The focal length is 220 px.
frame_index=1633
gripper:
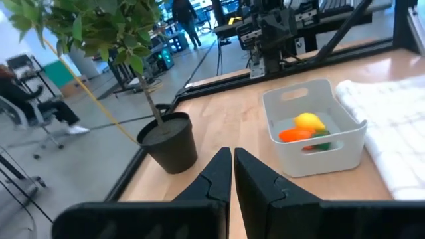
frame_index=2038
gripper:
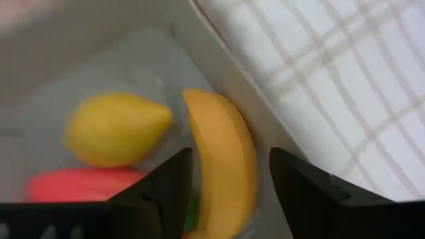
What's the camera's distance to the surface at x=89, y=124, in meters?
0.107

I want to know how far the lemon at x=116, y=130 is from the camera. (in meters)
0.108

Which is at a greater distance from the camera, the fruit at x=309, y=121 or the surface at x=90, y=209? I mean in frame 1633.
fruit at x=309, y=121

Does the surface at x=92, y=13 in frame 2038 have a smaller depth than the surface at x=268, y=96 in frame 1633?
yes

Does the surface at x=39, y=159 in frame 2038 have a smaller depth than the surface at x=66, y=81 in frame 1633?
yes

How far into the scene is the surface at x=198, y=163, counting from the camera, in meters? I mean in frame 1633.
0.475

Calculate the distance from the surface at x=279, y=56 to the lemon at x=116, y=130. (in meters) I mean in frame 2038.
0.106

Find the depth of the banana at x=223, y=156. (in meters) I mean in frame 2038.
0.115

